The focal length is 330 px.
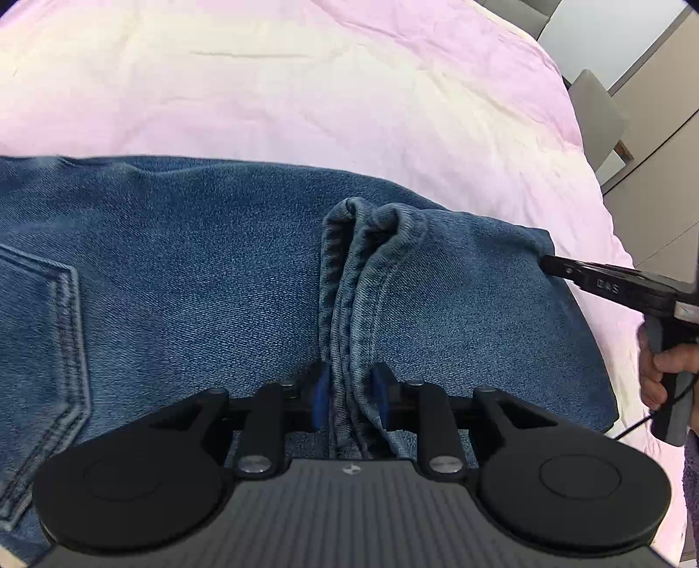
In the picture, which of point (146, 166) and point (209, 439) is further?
point (146, 166)

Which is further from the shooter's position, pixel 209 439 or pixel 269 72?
pixel 269 72

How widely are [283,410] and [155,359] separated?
84mm

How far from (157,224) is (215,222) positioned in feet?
0.11

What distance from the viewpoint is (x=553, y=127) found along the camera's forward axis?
574 millimetres

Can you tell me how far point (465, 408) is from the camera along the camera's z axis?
9.0cm

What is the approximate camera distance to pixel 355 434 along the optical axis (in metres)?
0.14

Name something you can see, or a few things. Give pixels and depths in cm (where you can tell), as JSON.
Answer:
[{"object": "pants", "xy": [363, 271]}, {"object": "pink bed cover", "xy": [306, 88], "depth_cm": 25.8}]

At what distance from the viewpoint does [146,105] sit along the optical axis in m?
0.18

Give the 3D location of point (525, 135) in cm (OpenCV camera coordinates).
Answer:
(31.8, -28.0, 46.8)

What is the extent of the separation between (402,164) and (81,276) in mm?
250

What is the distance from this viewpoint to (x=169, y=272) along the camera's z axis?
0.479 feet

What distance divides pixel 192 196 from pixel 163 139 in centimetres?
6.9

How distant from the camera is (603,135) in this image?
0.79 meters

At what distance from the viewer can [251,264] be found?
15.8 cm

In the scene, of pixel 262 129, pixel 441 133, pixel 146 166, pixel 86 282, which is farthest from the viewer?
pixel 441 133

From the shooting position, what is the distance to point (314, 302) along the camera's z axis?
0.524ft

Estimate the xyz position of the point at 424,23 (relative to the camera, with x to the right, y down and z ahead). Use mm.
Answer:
(150, -526, 459)
